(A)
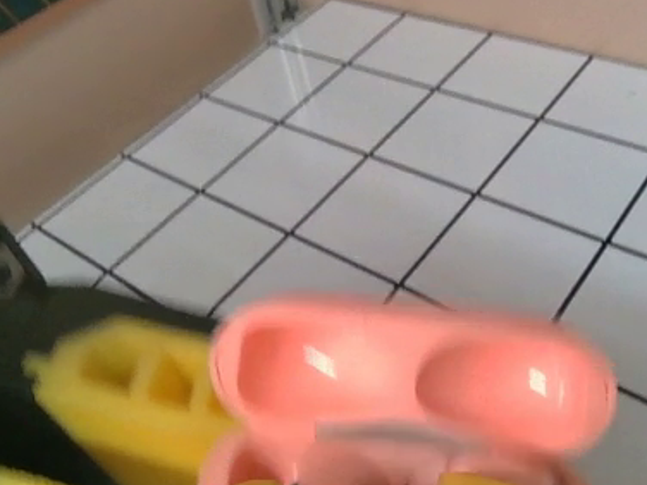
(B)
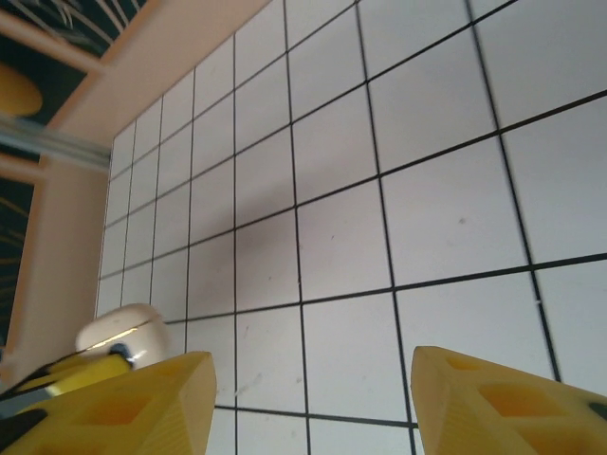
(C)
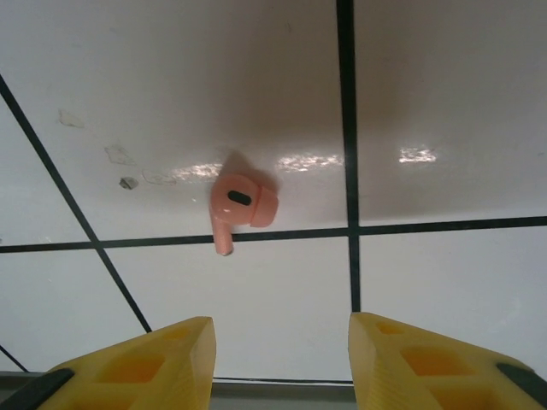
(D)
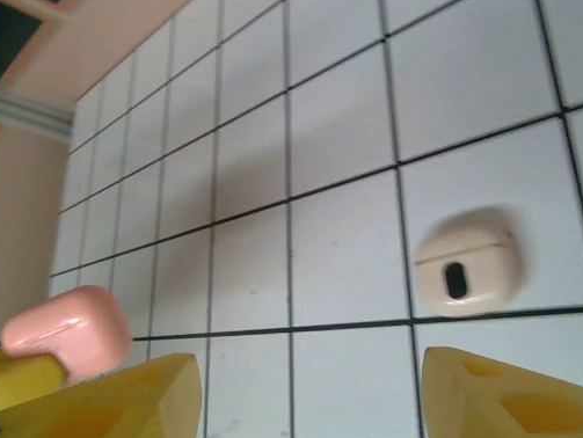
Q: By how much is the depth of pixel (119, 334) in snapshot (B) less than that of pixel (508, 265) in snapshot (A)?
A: 0.222 meters
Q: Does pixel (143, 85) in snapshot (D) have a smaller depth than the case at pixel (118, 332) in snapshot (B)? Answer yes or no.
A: no
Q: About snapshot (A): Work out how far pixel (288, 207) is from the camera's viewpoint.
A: about 0.532 meters
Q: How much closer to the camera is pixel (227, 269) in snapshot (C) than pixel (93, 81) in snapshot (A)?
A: 0.529 meters
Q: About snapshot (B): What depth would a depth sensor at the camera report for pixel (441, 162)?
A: about 0.296 meters
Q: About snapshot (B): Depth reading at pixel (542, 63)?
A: about 0.259 meters
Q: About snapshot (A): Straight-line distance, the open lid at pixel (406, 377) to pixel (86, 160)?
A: about 0.583 meters
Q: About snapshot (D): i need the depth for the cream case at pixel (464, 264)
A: about 0.232 meters
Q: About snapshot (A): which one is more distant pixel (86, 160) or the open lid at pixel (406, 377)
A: pixel (86, 160)
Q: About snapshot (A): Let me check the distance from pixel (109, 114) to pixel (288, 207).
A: about 0.262 meters
